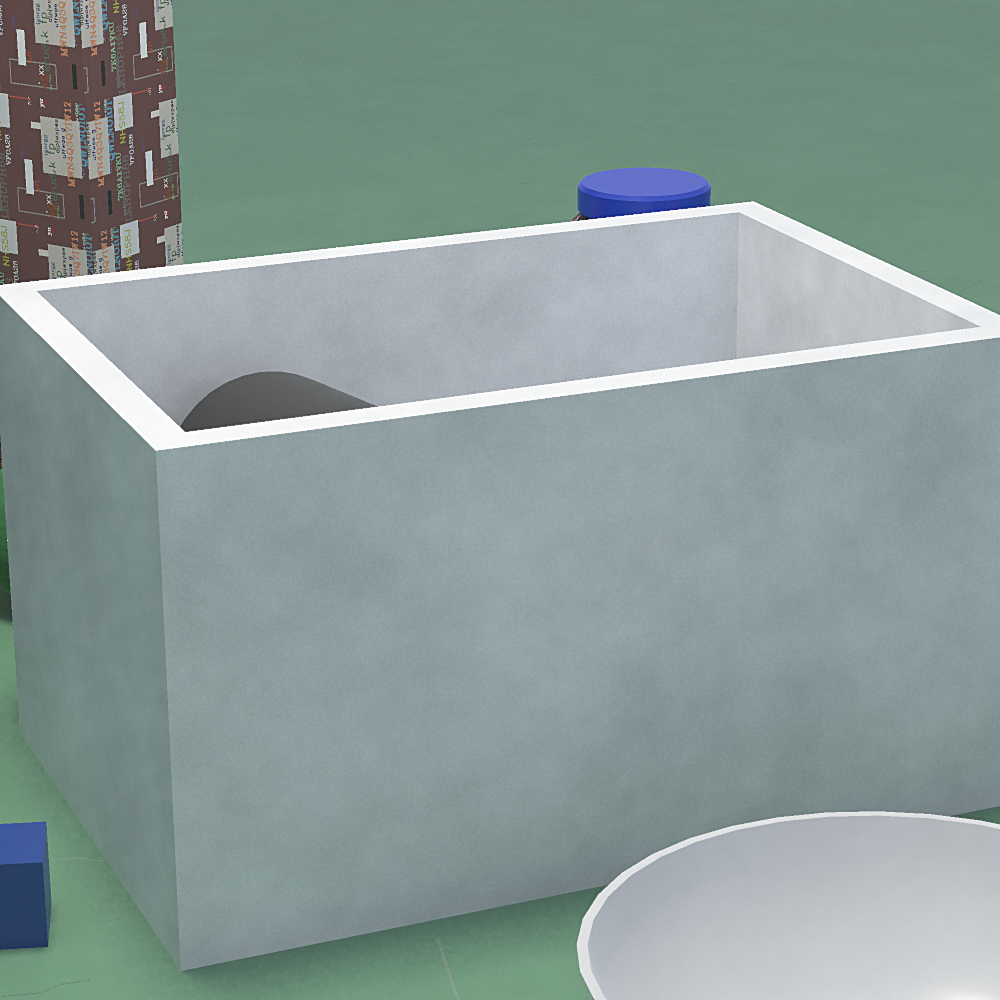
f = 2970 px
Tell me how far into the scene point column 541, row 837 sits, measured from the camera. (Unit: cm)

around 95.9 centimetres

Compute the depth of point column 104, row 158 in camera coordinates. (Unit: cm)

around 122.8 centimetres

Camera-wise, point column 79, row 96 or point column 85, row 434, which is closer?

point column 85, row 434

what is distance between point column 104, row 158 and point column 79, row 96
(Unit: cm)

around 2.9 centimetres

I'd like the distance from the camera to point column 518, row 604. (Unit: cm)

around 92.9 centimetres

